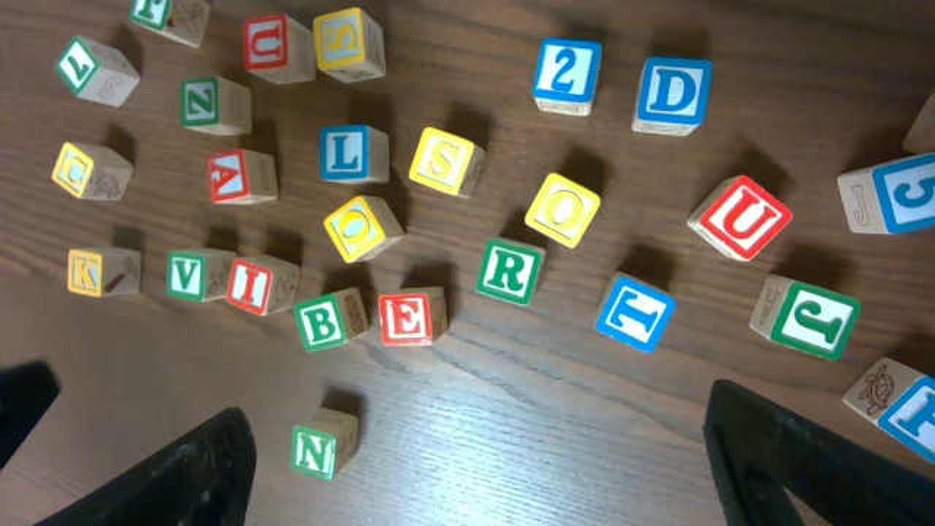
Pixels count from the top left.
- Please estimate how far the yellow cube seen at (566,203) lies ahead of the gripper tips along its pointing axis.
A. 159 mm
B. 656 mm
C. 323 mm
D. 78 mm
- A
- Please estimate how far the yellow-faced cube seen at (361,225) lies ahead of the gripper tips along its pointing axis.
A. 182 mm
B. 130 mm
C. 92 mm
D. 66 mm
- A
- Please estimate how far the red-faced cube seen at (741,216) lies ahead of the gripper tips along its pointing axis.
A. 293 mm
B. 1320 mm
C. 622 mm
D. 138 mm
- D
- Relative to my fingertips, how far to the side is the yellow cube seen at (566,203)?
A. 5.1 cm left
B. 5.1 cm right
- B
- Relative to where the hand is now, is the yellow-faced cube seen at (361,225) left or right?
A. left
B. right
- A
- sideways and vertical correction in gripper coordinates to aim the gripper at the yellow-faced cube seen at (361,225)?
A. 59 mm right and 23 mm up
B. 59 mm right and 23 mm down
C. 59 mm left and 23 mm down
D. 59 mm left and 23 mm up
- C
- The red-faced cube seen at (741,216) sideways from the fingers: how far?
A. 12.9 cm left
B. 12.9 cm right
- B
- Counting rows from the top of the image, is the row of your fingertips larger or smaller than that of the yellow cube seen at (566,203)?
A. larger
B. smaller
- A
